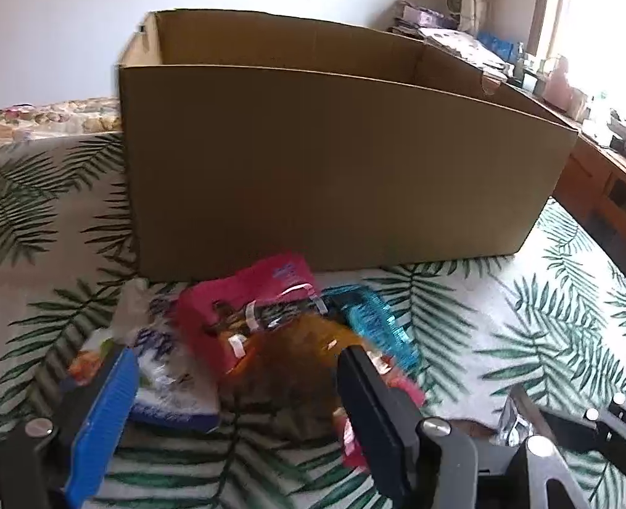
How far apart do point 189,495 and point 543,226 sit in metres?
0.406

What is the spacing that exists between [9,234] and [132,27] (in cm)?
180.8

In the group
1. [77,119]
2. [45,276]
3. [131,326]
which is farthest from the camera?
[77,119]

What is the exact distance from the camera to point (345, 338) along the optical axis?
15.9cm

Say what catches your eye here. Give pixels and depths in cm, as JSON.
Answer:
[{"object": "pink packet", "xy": [243, 301], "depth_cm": 16.7}, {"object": "big open cardboard box", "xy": [335, 153], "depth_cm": 17.3}]

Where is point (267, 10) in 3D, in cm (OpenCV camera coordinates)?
(-17.7, -127.2, 167.6)

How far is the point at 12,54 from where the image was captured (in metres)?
1.248

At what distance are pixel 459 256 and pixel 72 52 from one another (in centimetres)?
198.0

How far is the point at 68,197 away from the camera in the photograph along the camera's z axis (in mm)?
240

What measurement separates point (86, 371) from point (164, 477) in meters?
0.056

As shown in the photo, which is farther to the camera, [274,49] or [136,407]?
[274,49]

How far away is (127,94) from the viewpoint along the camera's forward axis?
123 millimetres

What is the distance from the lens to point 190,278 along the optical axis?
0.204 meters

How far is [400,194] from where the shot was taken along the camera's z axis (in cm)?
20.6

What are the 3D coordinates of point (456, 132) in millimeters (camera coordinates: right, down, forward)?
(79, -64, 186)

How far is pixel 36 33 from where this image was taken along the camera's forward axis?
1247mm

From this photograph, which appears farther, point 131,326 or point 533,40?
point 533,40

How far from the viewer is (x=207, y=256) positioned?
19.5cm
